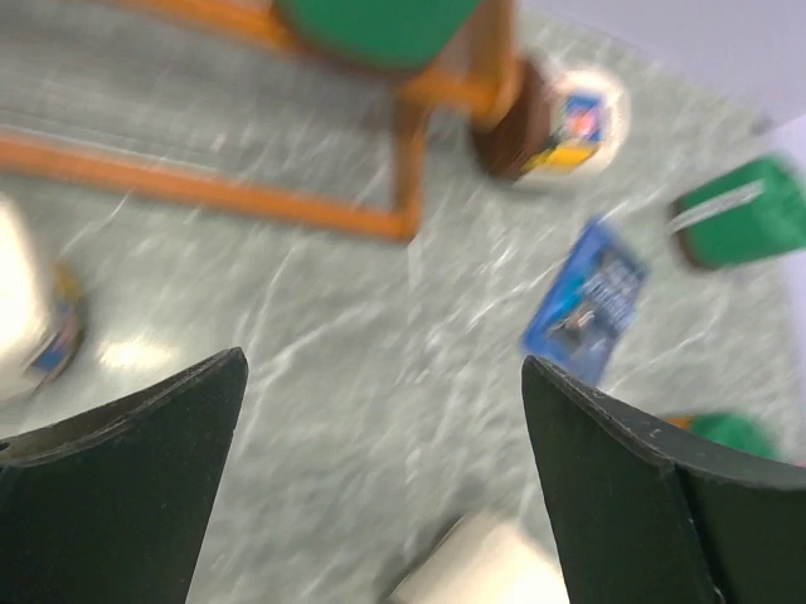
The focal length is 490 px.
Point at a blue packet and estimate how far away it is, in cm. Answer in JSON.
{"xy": [586, 311], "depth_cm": 50.6}
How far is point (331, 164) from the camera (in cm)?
43.7
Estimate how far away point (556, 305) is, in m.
0.507
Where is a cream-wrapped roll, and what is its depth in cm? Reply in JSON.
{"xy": [485, 563], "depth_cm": 33.6}
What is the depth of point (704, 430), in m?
0.425
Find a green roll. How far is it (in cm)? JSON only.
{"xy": [746, 217], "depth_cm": 53.7}
